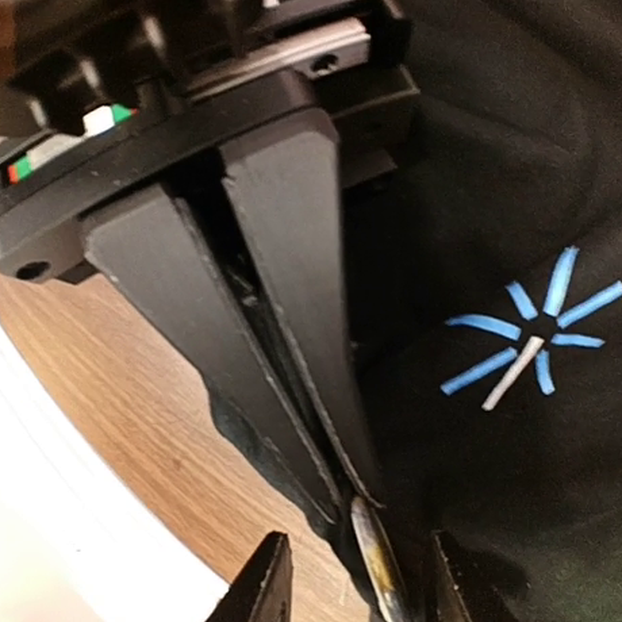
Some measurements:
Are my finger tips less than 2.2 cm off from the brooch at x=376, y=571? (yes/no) yes
